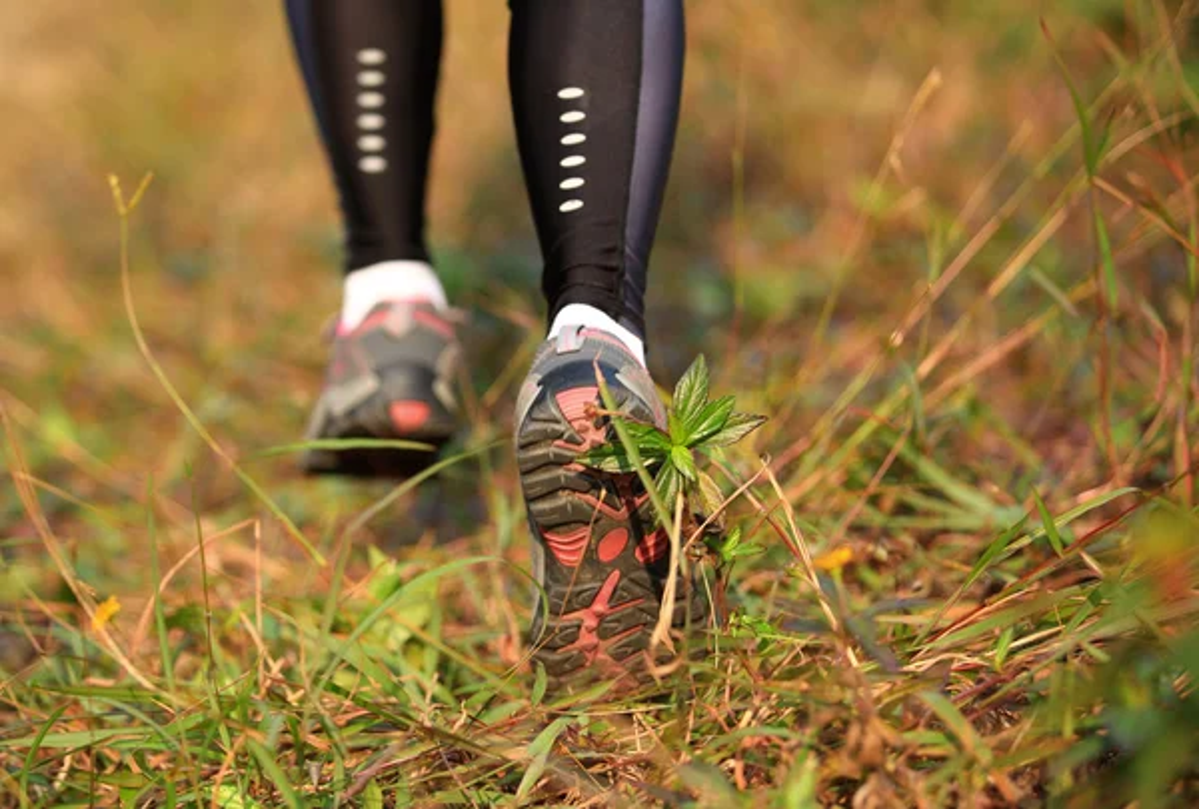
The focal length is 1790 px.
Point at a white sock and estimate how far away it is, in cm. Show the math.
Position in the image: (388, 288)
Edge pixels: (342, 298), (436, 278)
Size in pixels = sqrt((436 - 342)**2 + (298 - 278)**2) = 96 px
Real size ~ 7.3 cm
Distance from the camera = focal length * real size / size in pixels = 1790 * 7.3 / 96 = 136.1 cm
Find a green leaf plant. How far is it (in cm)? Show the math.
Position in the image: (684, 454)
Edge pixels: (674, 390), (722, 566)
Size in pixels = sqrt((722 - 674)**2 + (566 - 390)**2) = 182 px
Real size ~ 10.7 cm
Distance from the camera = focal length * real size / size in pixels = 1790 * 10.7 / 182 = 105.2 cm
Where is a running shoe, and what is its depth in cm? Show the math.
Position in the image: (592, 516)
Edge pixels: (572, 328), (608, 676)
Size in pixels = sqrt((608 - 572)**2 + (676 - 328)**2) = 350 px
Real size ~ 21.3 cm
Distance from the camera = focal length * real size / size in pixels = 1790 * 21.3 / 350 = 108.9 cm
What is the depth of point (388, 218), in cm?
137.8
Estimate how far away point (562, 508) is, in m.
1.074
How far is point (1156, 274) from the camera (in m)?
1.793
